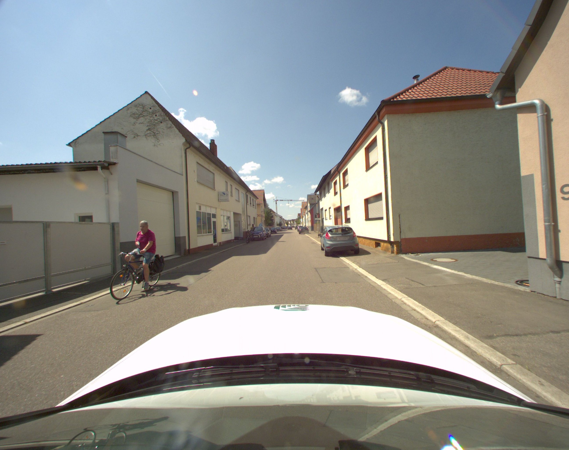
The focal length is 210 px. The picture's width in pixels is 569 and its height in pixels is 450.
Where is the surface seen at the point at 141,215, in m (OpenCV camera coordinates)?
(-6.67, -0.37, 9.69)

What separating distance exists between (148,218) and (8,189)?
456cm

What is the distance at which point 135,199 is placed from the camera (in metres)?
8.82

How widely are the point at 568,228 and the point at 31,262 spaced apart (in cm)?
1130

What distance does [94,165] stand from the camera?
24.7 ft

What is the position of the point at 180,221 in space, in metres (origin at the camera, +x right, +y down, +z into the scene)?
(-6.33, -0.13, 12.44)

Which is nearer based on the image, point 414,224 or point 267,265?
point 267,265

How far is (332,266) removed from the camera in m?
7.75

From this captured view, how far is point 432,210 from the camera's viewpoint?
9186 millimetres

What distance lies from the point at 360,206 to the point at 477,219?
5.83 metres

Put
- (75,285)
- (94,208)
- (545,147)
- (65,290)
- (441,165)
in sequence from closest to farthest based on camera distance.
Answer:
(545,147), (65,290), (75,285), (94,208), (441,165)

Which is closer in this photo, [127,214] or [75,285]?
[75,285]

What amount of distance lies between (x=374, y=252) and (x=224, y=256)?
803 centimetres

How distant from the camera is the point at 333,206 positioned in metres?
23.4

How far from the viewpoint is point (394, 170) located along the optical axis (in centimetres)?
928

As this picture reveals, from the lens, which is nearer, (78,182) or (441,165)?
(78,182)

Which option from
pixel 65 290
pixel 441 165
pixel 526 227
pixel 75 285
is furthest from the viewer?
pixel 441 165

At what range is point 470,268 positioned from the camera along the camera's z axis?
604 centimetres

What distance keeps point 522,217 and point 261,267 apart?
6.86 meters

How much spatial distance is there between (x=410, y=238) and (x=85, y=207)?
513 inches

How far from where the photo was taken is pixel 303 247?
14800 millimetres

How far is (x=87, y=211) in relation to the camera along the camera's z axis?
8015 millimetres

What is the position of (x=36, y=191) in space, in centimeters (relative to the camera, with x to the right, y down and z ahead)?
(-949, -119, 803)
